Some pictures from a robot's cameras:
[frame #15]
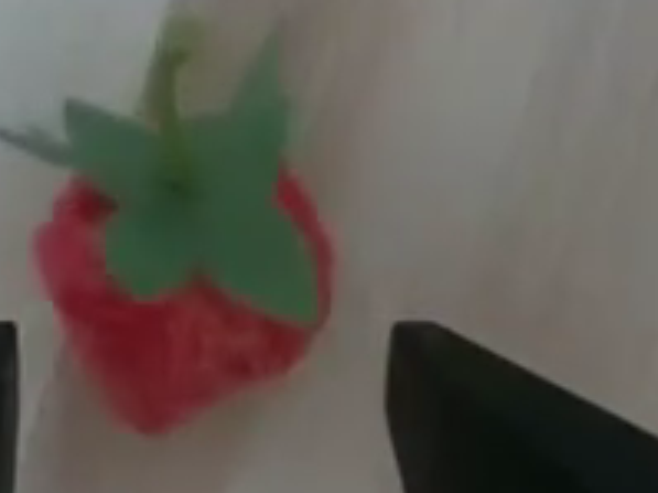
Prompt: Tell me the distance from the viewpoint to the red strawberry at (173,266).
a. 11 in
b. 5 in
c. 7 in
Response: b. 5 in

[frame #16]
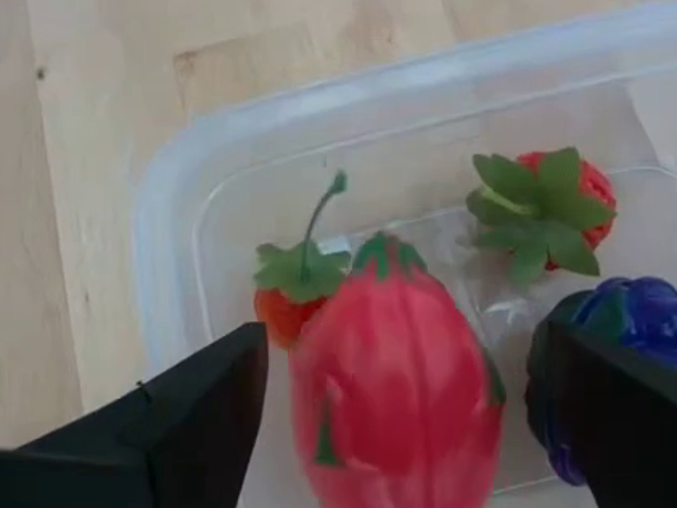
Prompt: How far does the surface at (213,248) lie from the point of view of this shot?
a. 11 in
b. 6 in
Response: b. 6 in

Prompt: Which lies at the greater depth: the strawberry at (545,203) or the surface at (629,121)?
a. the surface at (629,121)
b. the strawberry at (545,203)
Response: a. the surface at (629,121)

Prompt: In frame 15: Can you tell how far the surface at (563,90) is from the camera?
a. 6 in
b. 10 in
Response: a. 6 in

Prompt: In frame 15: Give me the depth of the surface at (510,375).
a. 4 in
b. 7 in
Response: a. 4 in

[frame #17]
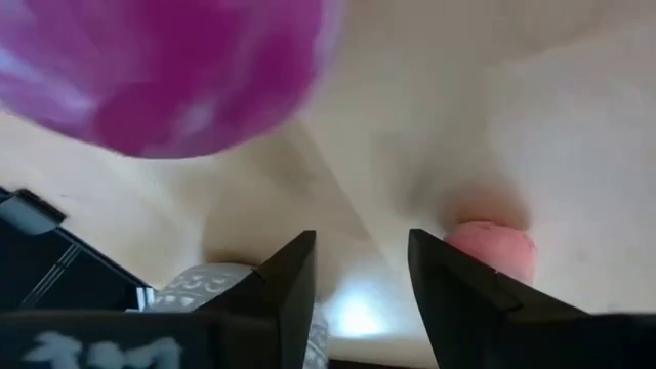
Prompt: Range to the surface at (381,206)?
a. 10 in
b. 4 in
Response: b. 4 in

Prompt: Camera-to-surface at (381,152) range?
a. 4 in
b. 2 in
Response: a. 4 in

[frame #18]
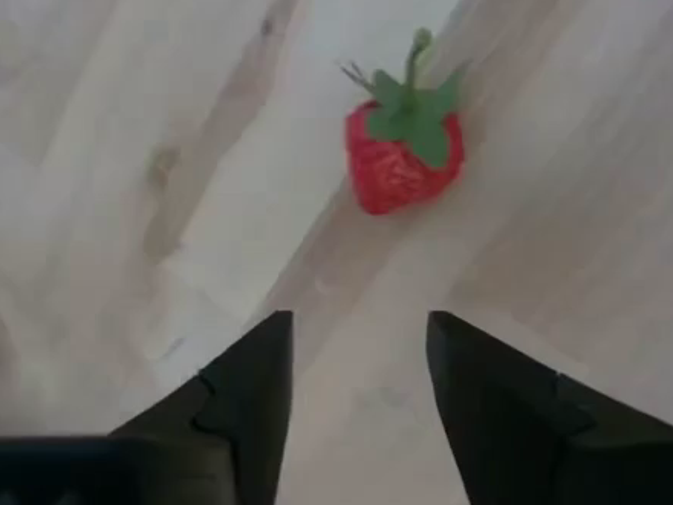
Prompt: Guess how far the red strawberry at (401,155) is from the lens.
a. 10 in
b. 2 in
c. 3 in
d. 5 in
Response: d. 5 in

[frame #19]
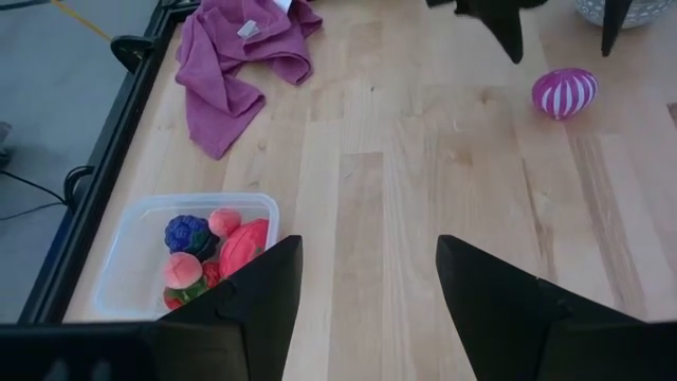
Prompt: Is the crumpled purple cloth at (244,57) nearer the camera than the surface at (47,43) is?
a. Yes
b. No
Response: a. Yes

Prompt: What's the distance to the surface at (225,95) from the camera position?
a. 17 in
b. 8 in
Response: a. 17 in

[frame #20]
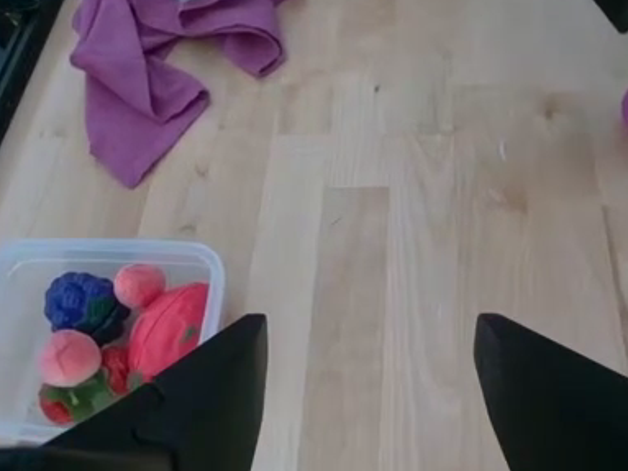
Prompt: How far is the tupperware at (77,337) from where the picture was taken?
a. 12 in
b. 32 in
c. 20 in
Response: a. 12 in

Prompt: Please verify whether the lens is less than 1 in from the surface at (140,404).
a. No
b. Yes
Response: a. No

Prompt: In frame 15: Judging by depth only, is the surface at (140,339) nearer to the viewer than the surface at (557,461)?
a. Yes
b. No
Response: b. No

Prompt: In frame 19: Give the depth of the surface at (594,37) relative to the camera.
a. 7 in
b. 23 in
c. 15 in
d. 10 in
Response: c. 15 in

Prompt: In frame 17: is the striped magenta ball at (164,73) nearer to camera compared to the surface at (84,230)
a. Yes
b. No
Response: a. Yes

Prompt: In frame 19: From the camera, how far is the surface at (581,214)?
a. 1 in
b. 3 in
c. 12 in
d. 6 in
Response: c. 12 in

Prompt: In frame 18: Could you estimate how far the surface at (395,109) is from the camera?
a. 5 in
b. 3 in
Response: a. 5 in

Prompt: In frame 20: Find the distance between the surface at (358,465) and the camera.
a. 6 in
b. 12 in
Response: b. 12 in

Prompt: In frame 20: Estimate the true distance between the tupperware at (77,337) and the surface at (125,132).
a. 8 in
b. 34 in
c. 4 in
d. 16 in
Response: a. 8 in

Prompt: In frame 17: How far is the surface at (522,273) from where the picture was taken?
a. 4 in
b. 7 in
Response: a. 4 in

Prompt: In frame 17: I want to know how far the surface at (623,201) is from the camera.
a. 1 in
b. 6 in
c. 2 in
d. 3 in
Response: d. 3 in

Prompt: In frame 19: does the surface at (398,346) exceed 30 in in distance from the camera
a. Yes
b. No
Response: b. No

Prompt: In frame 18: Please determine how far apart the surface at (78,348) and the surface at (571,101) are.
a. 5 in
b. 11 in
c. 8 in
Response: c. 8 in

